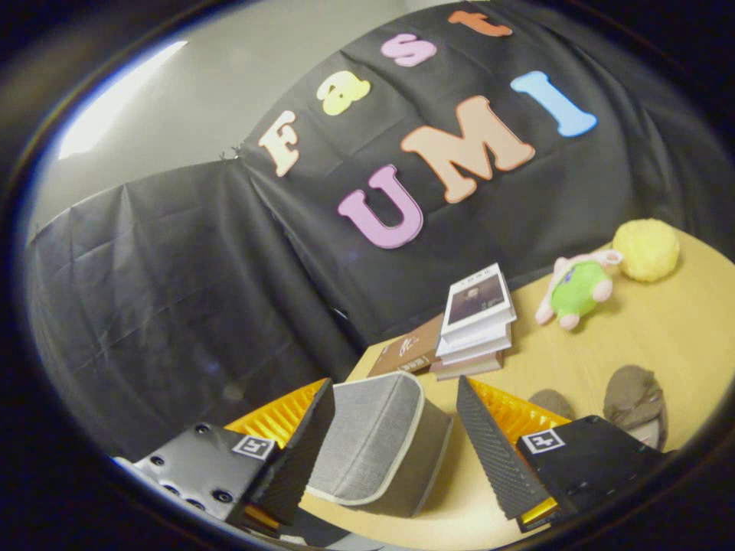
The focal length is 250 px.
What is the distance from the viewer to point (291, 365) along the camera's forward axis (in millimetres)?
871

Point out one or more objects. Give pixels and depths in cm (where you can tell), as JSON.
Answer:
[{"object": "shoes", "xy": [635, 402]}, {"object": "tabletop", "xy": [668, 337]}, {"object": "grey box", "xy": [380, 444], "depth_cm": 23.9}]

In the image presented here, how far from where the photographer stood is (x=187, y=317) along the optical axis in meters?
0.700

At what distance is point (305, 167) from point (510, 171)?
2.719 feet

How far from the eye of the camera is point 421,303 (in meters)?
1.012

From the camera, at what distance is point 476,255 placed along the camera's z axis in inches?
32.17

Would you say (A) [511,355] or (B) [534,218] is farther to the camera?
(B) [534,218]

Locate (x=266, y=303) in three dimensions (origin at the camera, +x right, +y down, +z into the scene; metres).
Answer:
(-0.406, 0.122, 0.939)

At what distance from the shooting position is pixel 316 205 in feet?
3.501

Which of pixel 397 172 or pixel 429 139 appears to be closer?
pixel 429 139

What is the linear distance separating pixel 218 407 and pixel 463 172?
46.68 inches

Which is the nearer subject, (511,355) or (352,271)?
(511,355)

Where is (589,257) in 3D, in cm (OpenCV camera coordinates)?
(46.5, -5.1, 37.6)

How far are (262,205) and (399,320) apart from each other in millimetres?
923

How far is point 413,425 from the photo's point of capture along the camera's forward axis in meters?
0.278

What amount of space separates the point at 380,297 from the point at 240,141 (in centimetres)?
132.5

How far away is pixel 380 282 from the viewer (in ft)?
3.502

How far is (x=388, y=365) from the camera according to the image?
638mm
